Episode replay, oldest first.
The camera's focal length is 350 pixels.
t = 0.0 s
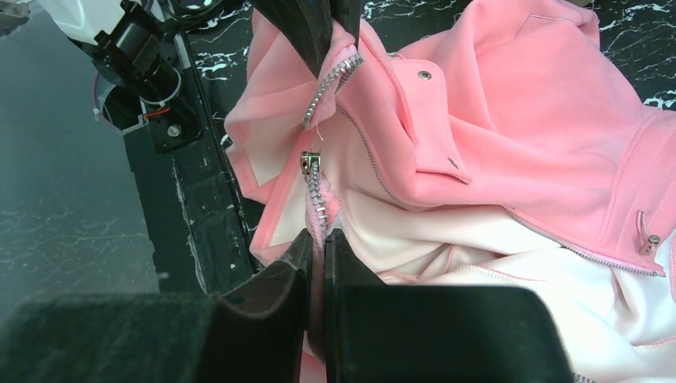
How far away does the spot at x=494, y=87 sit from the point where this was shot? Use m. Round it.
0.38 m
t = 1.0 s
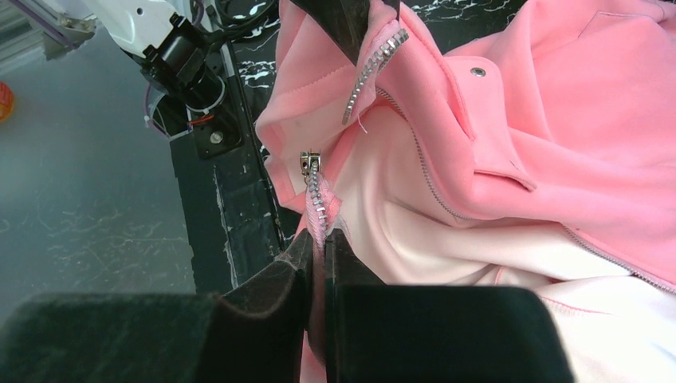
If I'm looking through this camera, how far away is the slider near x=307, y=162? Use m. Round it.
0.14 m
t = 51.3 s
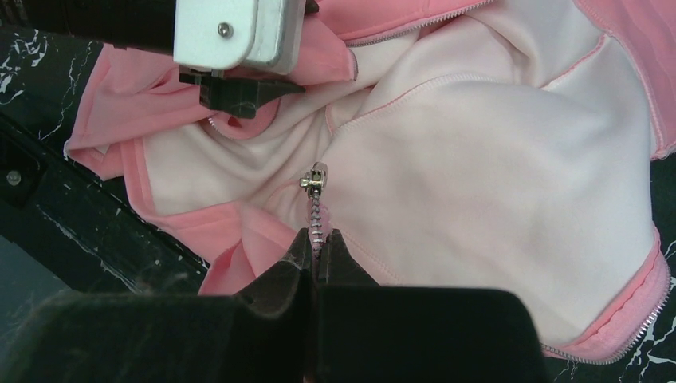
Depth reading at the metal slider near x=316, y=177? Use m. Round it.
0.14 m
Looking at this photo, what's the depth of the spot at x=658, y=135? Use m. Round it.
0.29 m
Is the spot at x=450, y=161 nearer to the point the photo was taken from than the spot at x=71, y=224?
yes
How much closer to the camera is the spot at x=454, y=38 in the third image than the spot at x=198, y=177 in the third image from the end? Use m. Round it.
0.18 m
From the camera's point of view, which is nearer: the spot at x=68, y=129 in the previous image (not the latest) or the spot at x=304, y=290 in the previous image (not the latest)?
the spot at x=304, y=290 in the previous image (not the latest)
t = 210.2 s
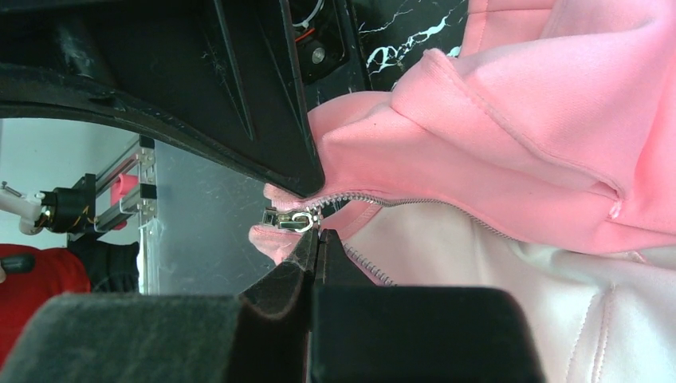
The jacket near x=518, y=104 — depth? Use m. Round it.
0.14 m
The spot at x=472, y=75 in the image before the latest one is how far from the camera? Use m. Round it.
0.29 m
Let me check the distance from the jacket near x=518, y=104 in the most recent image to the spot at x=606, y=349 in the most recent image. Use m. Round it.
0.16 m
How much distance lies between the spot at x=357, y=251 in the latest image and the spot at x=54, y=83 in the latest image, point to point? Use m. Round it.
0.20 m
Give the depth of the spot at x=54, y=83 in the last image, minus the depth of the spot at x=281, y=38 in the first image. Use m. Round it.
-0.08 m
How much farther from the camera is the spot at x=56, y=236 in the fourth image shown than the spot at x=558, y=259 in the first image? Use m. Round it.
0.54 m
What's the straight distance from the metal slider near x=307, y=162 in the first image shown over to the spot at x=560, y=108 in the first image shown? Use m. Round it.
0.35 m
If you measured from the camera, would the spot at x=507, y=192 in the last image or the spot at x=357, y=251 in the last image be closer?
the spot at x=507, y=192 in the last image
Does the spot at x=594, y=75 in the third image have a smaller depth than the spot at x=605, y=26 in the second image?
yes
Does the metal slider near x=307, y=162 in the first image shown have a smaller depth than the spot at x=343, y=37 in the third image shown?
yes
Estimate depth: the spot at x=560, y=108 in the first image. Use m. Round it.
0.37 m
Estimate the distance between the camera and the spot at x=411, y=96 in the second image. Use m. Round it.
0.19 m
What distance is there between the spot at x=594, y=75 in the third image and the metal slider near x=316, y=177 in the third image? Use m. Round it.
0.28 m
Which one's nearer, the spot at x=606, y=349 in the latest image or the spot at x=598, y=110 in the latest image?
the spot at x=598, y=110 in the latest image
